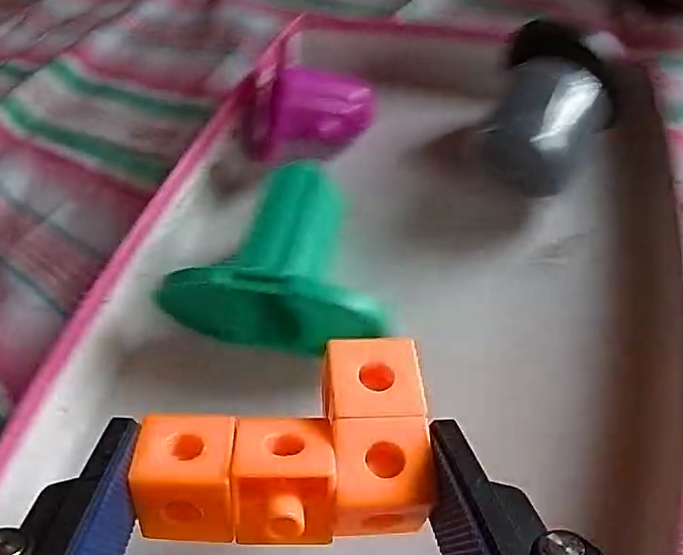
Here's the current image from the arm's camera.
I want to know how far the spot at pixel column 199, row 505 is from the camera. [inches] Leave out the unit.
3.8

I want to know how far the white tray @ column 553, row 389 is from the camera. [inches] Leave out the unit.
6.9

I want to know how far the spot at pixel column 345, row 71 is from the camera. [inches] Leave out the unit.
11.4

I want to know how far the spot at pixel column 463, row 522 is from the camera. [inches] Leave out the unit.
3.5

